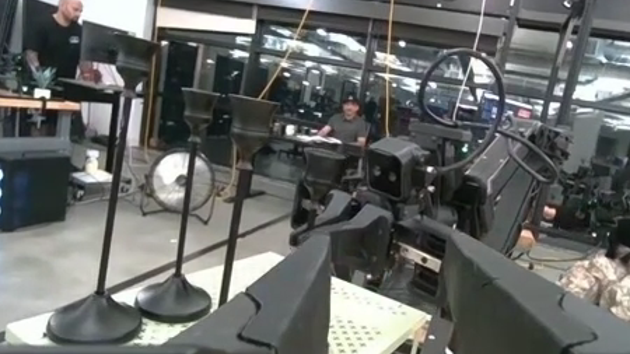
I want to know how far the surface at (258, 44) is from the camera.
around 5.09 m
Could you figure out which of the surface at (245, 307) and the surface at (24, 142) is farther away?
the surface at (24, 142)
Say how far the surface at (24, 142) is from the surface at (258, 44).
around 2.54 m
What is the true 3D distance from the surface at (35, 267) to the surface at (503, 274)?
around 3.15 m
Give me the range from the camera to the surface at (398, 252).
around 0.40 m
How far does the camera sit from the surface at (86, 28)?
around 3.86 m
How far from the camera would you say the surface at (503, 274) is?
around 0.08 m
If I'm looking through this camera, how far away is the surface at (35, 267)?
around 2.72 m
